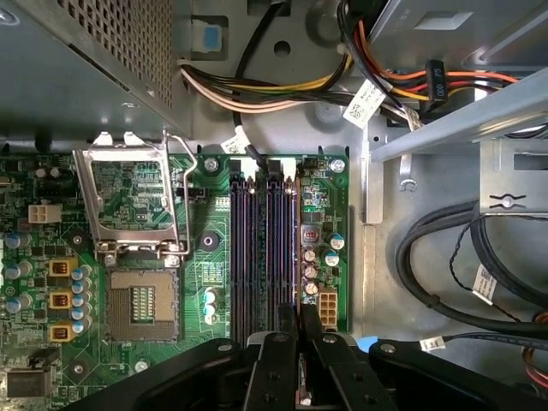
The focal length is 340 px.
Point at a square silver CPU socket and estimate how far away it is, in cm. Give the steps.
Pixel: (141, 303)
Edge pixels: (107, 305), (178, 305)
Apparent size = 178 - 107 = 71 px
True size ≈ 4.0 cm
Distance = focal length * true size / apparent size = 340 * 4.0 / 71 = 19.2 cm
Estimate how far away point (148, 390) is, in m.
0.081
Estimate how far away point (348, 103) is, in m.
0.190
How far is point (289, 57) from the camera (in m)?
0.201
